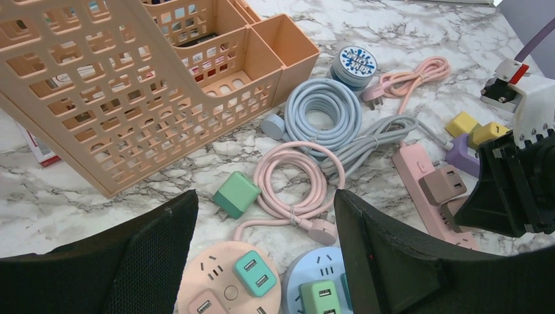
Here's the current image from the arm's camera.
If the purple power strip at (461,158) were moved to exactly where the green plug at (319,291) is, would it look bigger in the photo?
Yes

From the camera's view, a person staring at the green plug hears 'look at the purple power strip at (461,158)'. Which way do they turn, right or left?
Right

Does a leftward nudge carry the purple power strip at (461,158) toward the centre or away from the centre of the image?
Toward the centre

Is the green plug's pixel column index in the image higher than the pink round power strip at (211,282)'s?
Yes

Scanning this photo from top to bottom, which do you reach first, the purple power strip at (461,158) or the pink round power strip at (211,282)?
The purple power strip

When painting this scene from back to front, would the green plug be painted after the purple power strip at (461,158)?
Yes

